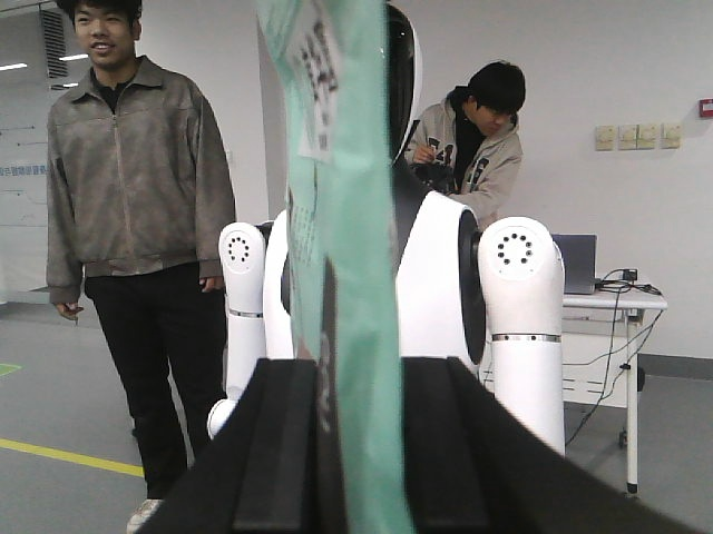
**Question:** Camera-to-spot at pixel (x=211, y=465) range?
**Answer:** 0.08 m

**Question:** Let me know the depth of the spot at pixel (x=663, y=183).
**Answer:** 3.04 m

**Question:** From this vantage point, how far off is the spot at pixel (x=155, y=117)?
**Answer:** 1.71 m

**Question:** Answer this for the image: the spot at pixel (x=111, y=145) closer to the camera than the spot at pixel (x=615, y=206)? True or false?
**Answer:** true

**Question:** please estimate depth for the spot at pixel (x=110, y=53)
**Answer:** 1.61 m

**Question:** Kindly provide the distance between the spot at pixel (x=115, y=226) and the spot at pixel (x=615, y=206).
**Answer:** 2.63 m

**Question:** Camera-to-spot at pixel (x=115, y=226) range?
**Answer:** 1.74 m

